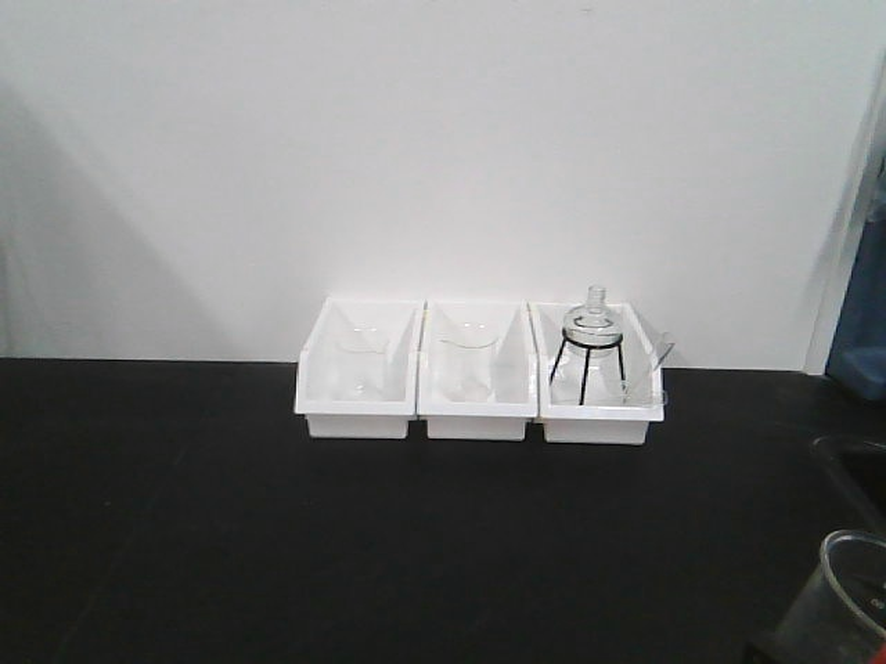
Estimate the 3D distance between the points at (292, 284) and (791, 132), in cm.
75.5
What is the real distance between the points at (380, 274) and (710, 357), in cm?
54.6
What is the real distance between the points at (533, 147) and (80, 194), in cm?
67.3
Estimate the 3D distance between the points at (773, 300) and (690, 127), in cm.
30.7
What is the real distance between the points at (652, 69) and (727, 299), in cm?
36.7
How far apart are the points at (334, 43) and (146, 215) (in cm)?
38.8
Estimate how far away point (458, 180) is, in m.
0.99
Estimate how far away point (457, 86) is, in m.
0.93
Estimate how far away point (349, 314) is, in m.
1.06
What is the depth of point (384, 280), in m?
1.05
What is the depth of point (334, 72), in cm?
93.3
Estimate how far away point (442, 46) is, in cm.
91.3
